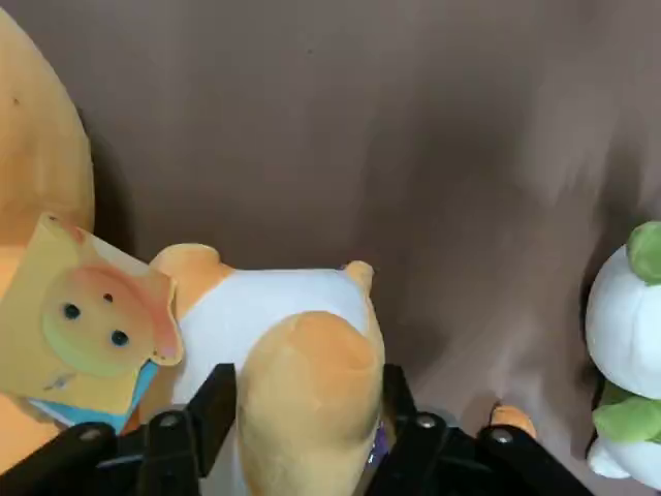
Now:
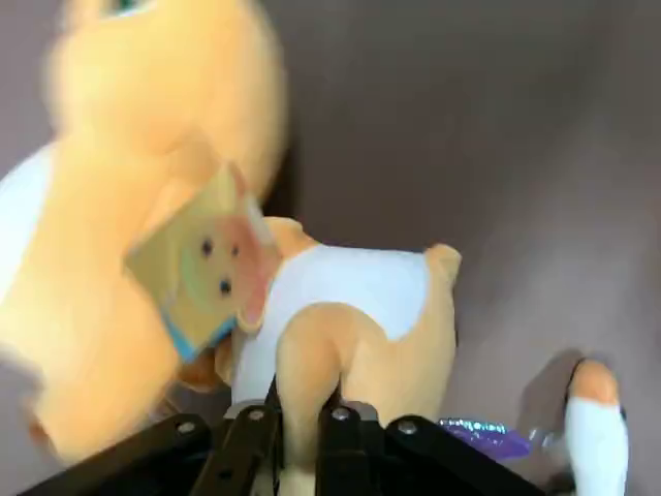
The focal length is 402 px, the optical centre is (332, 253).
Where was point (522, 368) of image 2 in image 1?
hidden
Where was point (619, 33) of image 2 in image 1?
[475, 60]
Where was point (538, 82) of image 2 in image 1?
[403, 109]
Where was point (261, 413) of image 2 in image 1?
on the gripper
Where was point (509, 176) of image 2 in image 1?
[388, 211]
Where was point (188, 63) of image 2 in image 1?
out of view
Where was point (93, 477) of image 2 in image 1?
on the gripper
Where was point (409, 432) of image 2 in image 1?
on the gripper
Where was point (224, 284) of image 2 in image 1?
moved
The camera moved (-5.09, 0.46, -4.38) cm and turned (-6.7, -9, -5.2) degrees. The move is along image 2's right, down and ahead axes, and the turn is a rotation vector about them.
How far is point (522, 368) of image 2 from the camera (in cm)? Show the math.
Same point in image 1: hidden, so can't triangulate
Estimated depth: about 35.4 cm
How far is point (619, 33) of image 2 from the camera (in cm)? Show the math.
Same point in image 1: (475, 60)
Lens distortion: small
With the camera's turn undone = (475, 60) rotated by (6.7, 9, 5.2) degrees = (587, -1)
Shift in y = -1 - 33 = -34 px
Pixels from centre = -1 - 253 = -254 px
Depth = (focal length * move down - pixels from centre * move ahead) / shift = (402 * 0.46 - (-254) * (-4.38)) / (-34) = (184.92 - 1112.52) / (-34) = -927.6 / (-34) = 27.3 cm
